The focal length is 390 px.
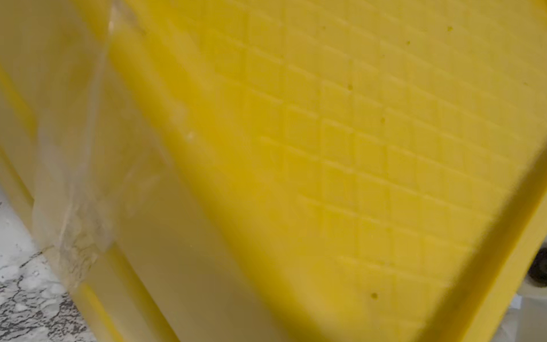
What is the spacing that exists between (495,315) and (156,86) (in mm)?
90

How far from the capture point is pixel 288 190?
0.076 metres

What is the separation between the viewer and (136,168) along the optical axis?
0.081m

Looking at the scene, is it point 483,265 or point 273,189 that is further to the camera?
point 483,265

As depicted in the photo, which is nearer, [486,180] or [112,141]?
[112,141]

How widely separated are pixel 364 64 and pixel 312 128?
28 millimetres

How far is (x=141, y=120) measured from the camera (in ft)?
0.234

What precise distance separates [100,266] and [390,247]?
0.105 meters

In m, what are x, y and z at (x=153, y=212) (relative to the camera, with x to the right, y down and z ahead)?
(-0.028, 0.009, 0.085)

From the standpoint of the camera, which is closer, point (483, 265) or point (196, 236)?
point (196, 236)

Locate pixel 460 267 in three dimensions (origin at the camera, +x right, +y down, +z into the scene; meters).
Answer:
(0.043, 0.022, 0.103)

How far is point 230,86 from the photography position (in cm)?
8.0

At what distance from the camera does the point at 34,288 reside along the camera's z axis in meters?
0.222

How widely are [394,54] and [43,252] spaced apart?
0.225 metres

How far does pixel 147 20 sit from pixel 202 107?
0.058 feet

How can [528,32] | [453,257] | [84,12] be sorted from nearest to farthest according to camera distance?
[84,12]
[453,257]
[528,32]

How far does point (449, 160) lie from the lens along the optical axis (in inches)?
4.54

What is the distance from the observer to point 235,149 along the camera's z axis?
0.072 metres

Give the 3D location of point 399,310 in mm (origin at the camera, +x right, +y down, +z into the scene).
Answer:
(25, 28, 87)

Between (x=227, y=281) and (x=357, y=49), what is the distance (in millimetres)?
65

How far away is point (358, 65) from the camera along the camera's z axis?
107 mm

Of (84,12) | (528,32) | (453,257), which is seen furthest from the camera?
(528,32)

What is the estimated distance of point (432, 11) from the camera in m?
0.136
